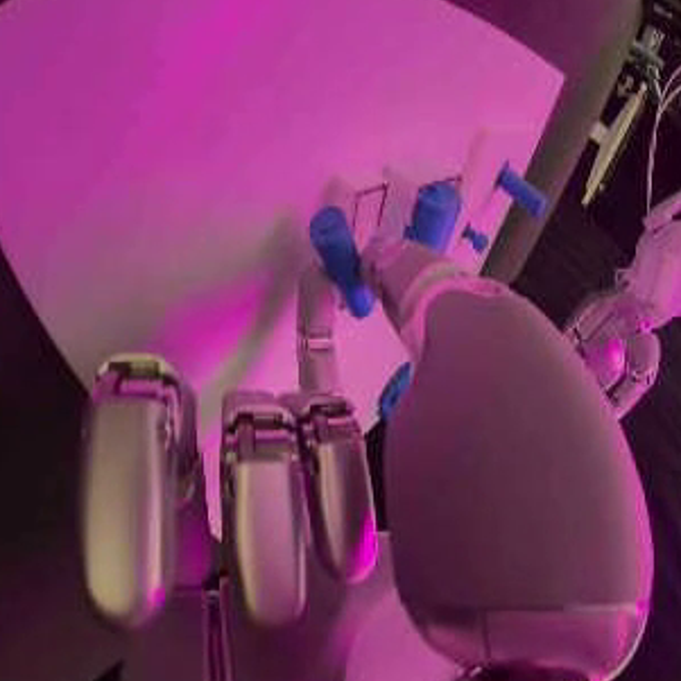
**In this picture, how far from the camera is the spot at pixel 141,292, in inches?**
3.4 inches

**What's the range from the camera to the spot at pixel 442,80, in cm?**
11.9 centimeters

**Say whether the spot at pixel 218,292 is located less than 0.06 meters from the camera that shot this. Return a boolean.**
False

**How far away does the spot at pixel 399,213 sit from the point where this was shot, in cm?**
13.6 centimeters

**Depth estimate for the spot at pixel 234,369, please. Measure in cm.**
13.8 centimeters

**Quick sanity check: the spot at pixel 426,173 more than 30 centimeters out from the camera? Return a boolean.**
False

